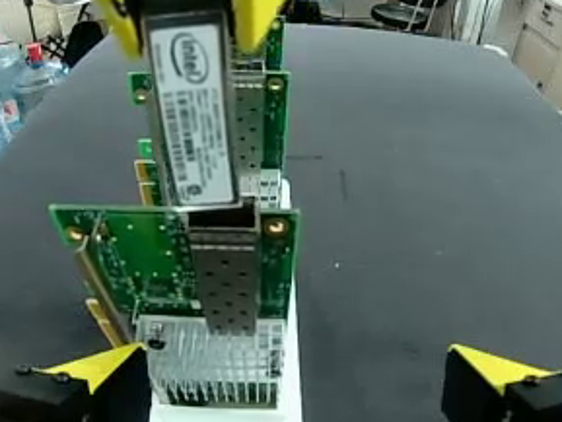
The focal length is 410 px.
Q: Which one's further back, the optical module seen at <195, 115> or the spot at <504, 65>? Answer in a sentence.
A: As for the optical module seen at <195, 115> and the spot at <504, 65>, the farther away is the spot at <504, 65>.
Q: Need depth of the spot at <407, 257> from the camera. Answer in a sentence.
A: Seen from the camera, the spot at <407, 257> lies at a depth of 28.6 cm.
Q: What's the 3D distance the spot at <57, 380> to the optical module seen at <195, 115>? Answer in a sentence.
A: The Euclidean distance from the spot at <57, 380> to the optical module seen at <195, 115> measures 6.1 cm.
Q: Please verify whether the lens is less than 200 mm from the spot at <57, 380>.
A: yes
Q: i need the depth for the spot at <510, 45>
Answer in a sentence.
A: The z-distance from the camera to the spot at <510, 45> is 184.6 cm.
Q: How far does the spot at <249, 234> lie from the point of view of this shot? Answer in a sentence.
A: The spot at <249, 234> appears at a camera distance of 9.1 cm.
